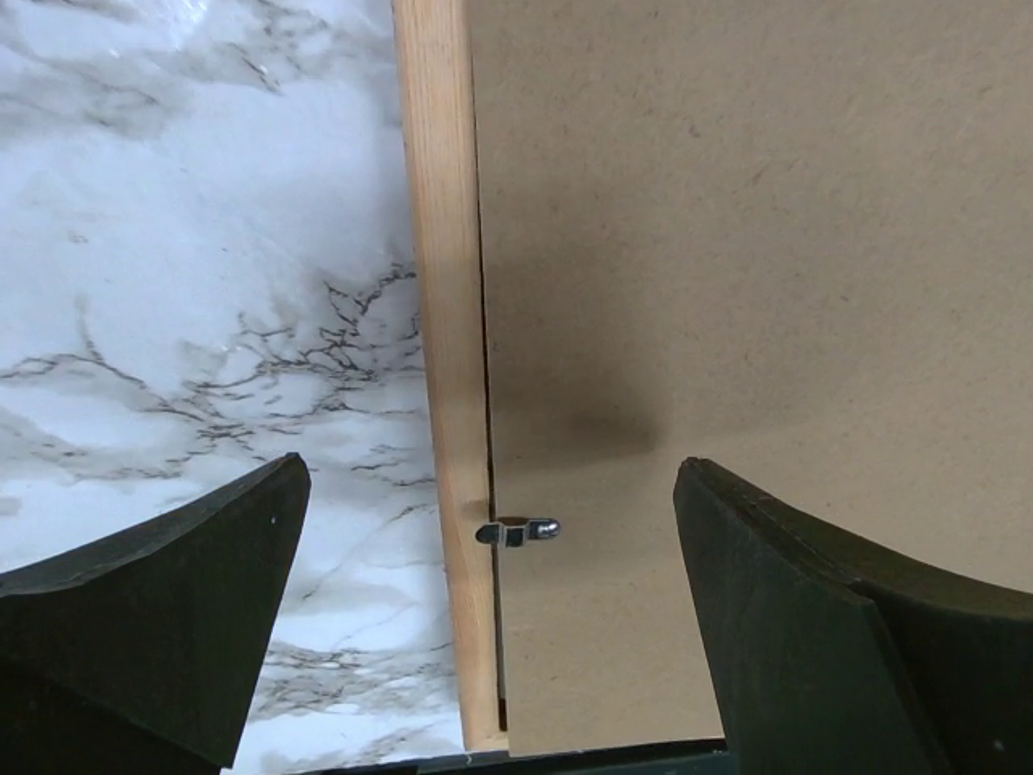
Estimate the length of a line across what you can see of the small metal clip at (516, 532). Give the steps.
Physical span ≈ 2.3 cm
Opposite edges: (476, 532), (559, 532)
Span in pixels = 559 − 476 = 83 px
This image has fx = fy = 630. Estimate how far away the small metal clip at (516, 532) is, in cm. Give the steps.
Distance from the camera = focal length × physical span / span in pixels = 630 × 2.3 / 83 = 17.5 cm
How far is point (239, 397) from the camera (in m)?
0.175
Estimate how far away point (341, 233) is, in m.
0.152
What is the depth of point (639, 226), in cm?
13.4
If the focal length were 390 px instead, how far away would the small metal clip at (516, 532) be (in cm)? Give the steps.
Distance from the camera = focal length × physical span / span in pixels = 390 × 2.3 / 83 = 10.8 cm
